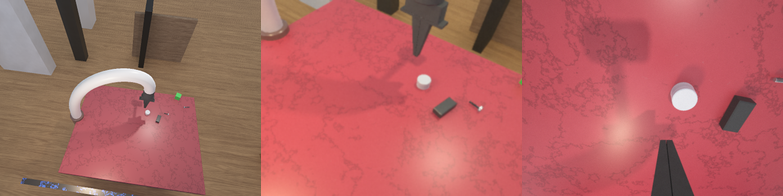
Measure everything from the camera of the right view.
Using the camera on the wrist, should the hand be nudged up or down to point right at the cylinder?
Up
fingers to the block how far
0.127 meters
fingertips to the cylinder, forward component along the gripper's pointing direction only?
0.066 meters
